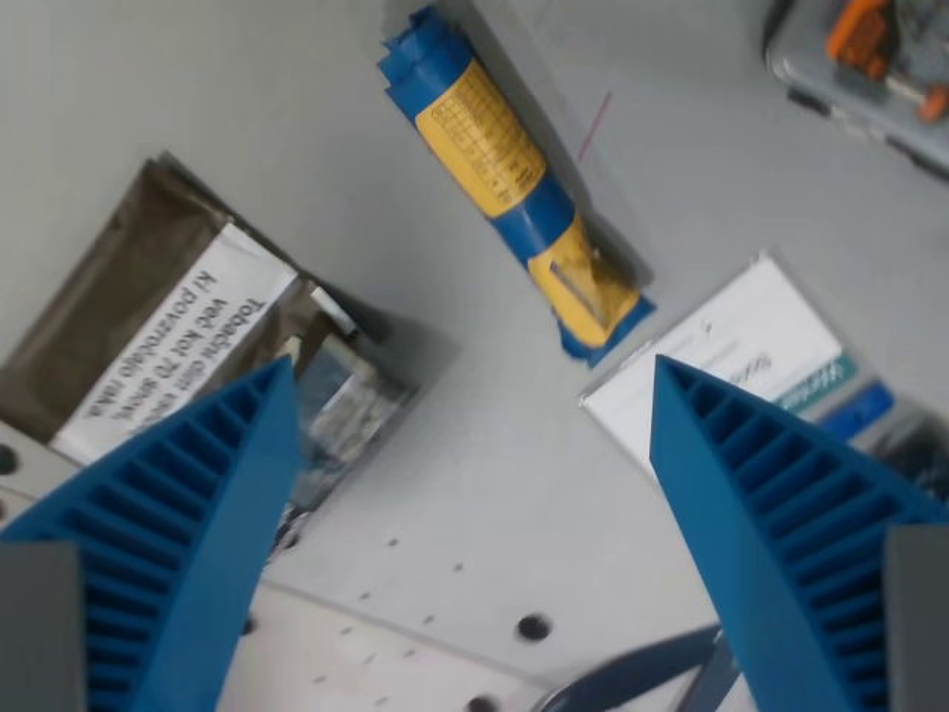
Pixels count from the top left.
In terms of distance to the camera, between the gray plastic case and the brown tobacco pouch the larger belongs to the brown tobacco pouch.
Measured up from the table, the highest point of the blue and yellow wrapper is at 3.3 cm.
